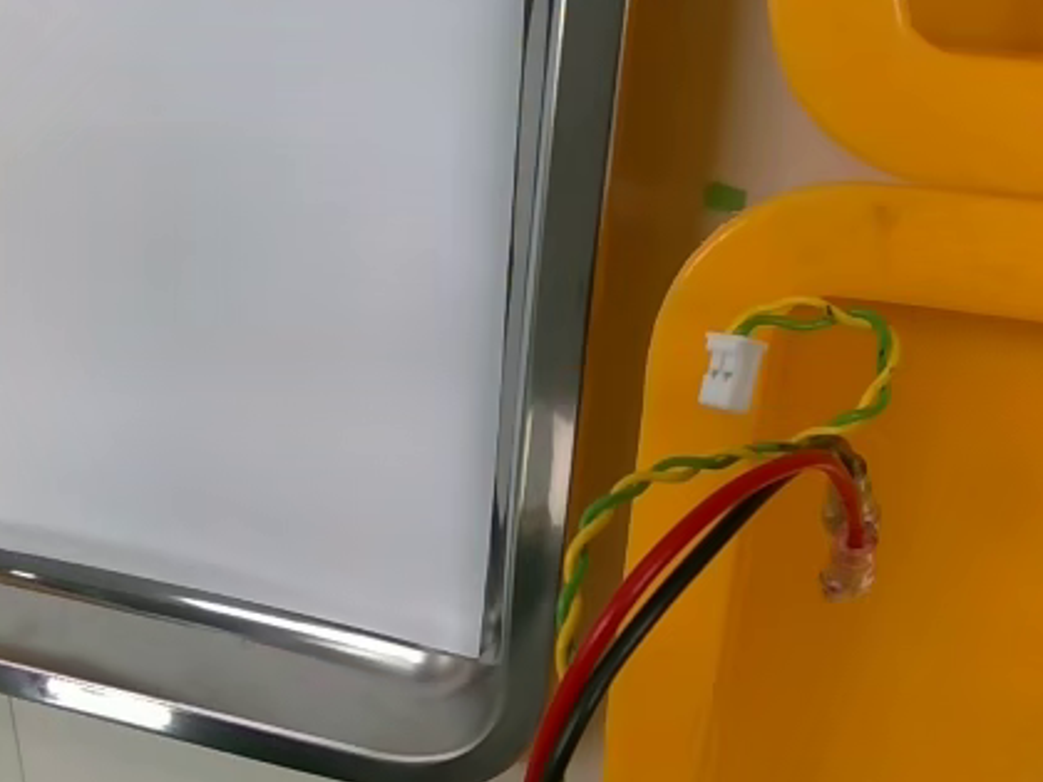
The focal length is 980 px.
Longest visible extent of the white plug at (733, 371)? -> around 1.1cm
